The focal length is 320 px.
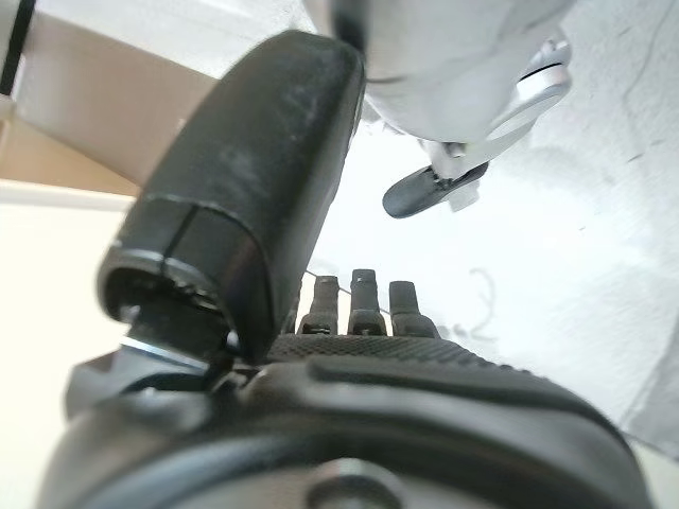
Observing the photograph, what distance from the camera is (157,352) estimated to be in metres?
0.055

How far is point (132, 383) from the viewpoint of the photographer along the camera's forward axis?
5.4 cm

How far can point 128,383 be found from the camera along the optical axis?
54 millimetres

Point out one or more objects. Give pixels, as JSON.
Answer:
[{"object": "grey floor", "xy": [594, 212]}]
